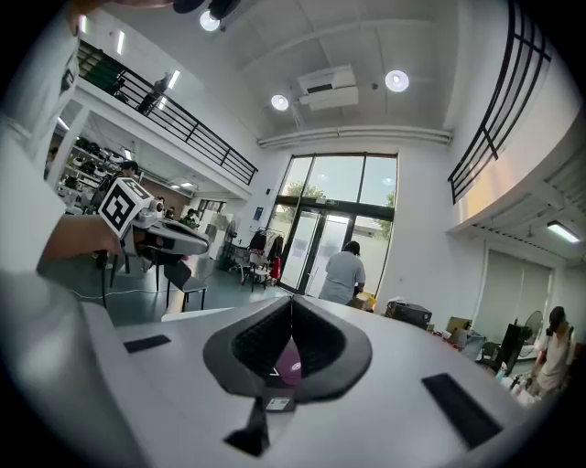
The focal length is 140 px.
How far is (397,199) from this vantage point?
274.4cm

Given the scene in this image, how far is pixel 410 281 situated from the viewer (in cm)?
223.6

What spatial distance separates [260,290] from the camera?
3.205 meters

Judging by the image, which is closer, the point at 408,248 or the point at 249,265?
the point at 408,248

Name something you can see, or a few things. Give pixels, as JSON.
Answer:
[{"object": "purple cooker", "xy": [288, 368]}]

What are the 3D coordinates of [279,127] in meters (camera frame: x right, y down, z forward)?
(-0.589, -4.339, 5.081)

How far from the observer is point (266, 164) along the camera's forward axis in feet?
16.608

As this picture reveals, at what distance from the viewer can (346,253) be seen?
1.770 m

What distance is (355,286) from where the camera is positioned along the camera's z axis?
71.03 inches

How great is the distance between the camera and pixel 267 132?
16.566ft

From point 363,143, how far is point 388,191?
1.626m

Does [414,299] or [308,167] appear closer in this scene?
[414,299]

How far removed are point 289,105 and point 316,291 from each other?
5.860 meters

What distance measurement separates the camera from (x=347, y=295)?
5.333 feet

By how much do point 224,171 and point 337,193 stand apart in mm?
3522

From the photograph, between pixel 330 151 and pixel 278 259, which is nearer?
pixel 278 259

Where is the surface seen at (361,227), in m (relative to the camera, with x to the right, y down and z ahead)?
(1.699, -0.063, 3.280)

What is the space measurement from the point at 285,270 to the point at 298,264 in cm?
46.8
